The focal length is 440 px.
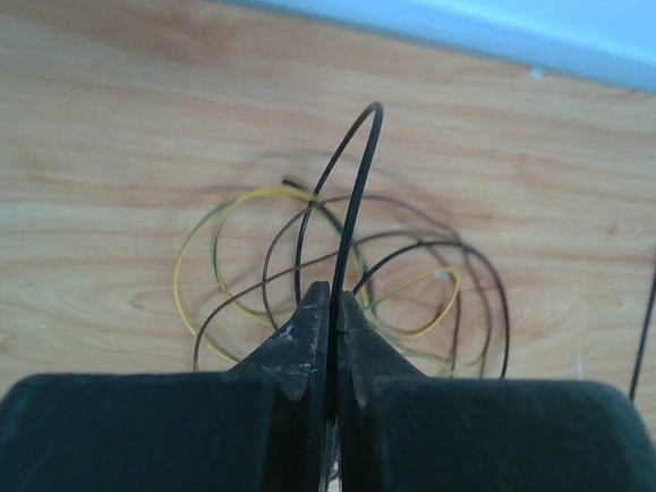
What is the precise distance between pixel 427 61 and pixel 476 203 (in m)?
0.09

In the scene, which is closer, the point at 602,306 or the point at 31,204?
the point at 31,204

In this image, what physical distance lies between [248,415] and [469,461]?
0.02m

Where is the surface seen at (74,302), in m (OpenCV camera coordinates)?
(-0.118, 0.026, 0.205)

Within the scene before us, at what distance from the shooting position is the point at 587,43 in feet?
0.93

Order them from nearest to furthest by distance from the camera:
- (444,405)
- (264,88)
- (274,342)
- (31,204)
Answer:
1. (444,405)
2. (274,342)
3. (31,204)
4. (264,88)

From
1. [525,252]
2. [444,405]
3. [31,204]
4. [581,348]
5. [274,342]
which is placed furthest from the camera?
[581,348]

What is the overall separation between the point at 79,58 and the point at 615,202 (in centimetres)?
33.2

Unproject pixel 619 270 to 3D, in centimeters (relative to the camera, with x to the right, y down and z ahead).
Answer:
(20.5, 1.7, 30.6)

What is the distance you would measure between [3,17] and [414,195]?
212mm

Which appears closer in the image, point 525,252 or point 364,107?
point 364,107

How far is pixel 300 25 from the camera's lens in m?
0.23

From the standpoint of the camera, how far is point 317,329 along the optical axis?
0.335 ft

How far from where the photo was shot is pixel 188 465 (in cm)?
3.0

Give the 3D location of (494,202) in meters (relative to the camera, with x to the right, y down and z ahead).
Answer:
(0.103, -0.027, 0.271)

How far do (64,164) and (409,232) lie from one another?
0.583 feet

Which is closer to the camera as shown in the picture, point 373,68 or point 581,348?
point 373,68

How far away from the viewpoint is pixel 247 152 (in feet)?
0.73

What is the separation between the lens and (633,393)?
318mm

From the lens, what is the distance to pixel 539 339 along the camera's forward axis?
0.946ft

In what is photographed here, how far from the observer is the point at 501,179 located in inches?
10.66

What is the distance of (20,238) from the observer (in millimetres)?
197

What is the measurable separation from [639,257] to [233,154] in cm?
29.0
